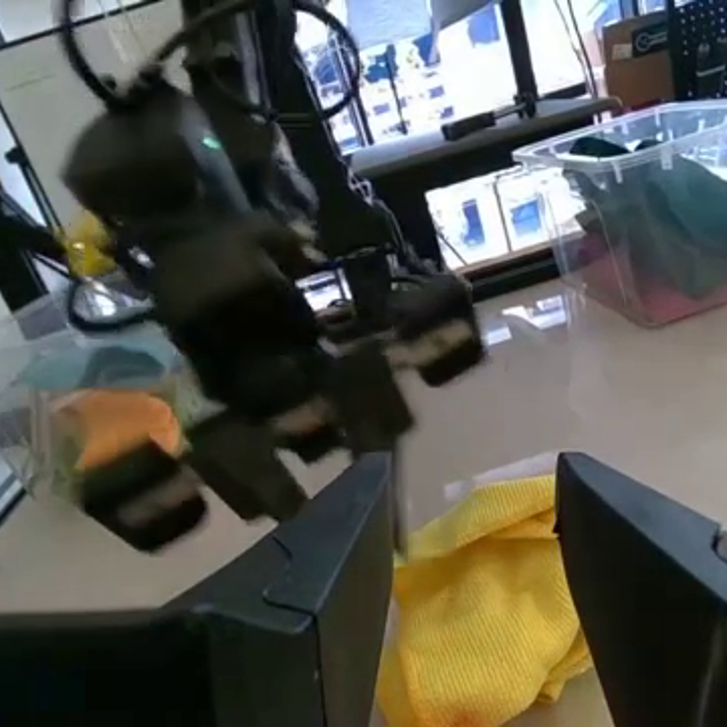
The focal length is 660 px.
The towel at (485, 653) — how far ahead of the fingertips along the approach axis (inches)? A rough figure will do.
4 inches.
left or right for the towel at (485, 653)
Right.
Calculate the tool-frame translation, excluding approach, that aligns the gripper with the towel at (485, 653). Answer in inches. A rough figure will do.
Right: 1 inch / down: 5 inches.
